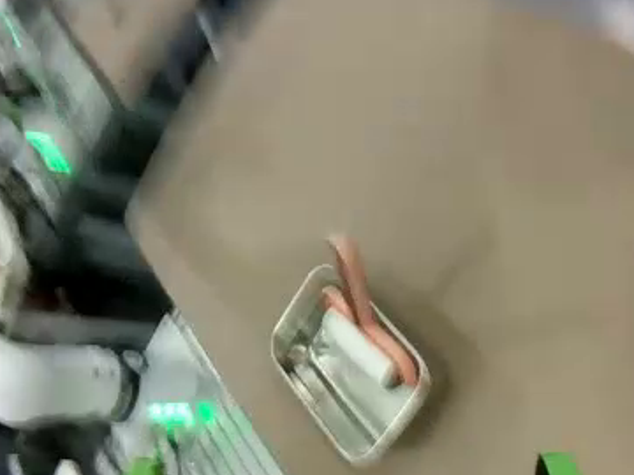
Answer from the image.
[INFO] farther of point 321,78 and the pink-handled roller seen at 356,352: point 321,78
[INFO] range point 81,18 to point 321,78: 178.2 centimeters
[INFO] depth to point 92,139: 183.1 centimeters
[INFO] measured depth of the small steel pan seen at 328,417: 62.7 centimeters
